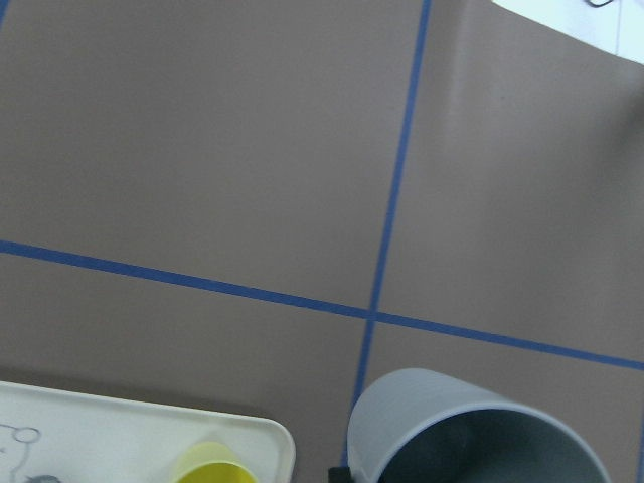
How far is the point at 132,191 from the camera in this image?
428mm

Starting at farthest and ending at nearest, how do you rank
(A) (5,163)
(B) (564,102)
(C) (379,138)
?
(B) (564,102), (C) (379,138), (A) (5,163)

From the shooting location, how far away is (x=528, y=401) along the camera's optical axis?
53.8cm

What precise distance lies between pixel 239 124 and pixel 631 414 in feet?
1.927

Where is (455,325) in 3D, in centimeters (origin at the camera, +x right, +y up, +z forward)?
(14.7, -9.0, 51.8)

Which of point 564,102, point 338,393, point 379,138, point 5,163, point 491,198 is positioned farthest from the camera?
point 564,102

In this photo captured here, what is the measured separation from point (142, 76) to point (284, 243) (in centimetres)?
20.6

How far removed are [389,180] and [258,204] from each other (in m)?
0.148

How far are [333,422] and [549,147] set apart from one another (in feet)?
1.378

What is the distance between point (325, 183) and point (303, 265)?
0.290ft

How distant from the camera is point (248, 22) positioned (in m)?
0.477

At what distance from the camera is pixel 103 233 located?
1.368 feet

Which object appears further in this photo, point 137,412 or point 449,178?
point 449,178

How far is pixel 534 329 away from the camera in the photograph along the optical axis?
550 millimetres

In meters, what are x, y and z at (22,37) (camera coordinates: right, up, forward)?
(-0.266, 0.183, 0.412)

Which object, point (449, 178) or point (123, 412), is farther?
point (449, 178)

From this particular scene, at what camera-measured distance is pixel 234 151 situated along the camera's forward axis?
1.512 ft

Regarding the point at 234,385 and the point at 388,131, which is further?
the point at 388,131

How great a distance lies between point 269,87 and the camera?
478mm

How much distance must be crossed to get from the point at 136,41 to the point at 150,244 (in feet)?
0.632

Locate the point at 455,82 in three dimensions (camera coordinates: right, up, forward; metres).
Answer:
(0.155, 0.190, 0.548)

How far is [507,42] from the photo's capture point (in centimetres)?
57.7

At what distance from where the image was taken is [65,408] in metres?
0.393
